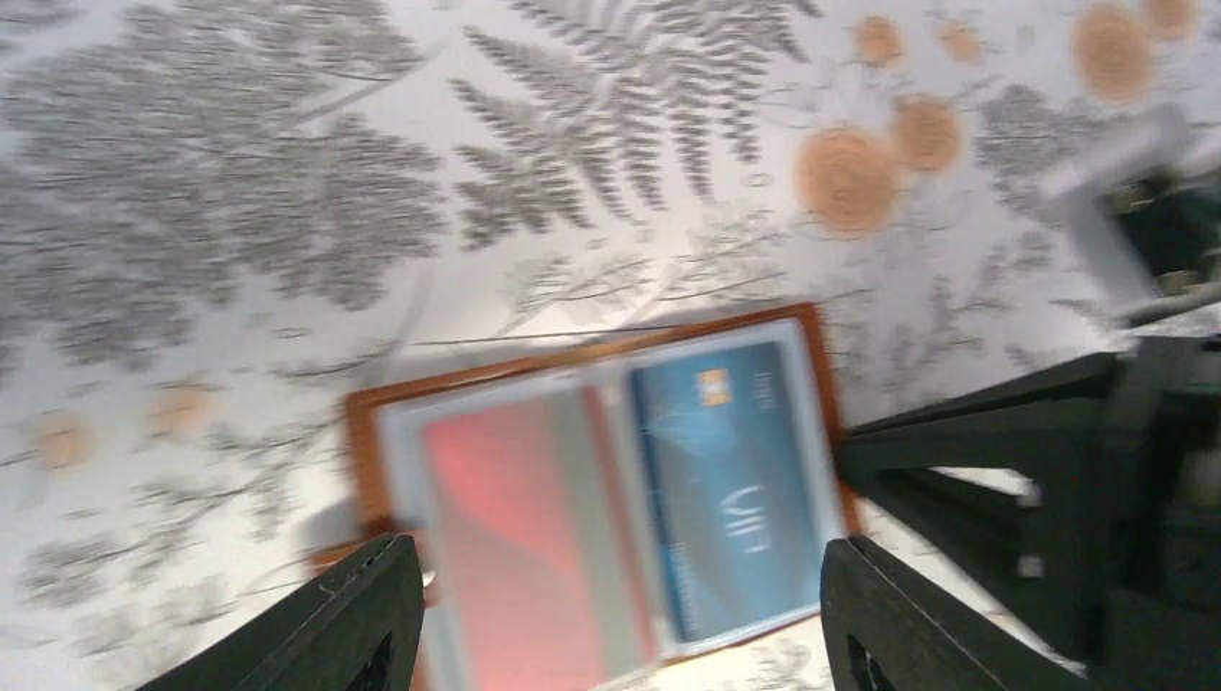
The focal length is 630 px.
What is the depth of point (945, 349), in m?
0.232
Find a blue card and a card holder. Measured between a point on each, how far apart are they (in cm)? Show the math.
Blue card: at (739, 547), depth ≈ 19.5 cm
Card holder: at (566, 511), depth ≈ 18.4 cm
Offset across the image ≈ 5.5 cm
Depth offset = 19.5 - 18.4 = 1.1 cm
Total distance = √(offset across the image² + depth offset²) = √(5.5² + 1.1²) = 5.6 cm
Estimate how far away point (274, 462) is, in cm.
17.4
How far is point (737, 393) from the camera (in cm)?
19.9
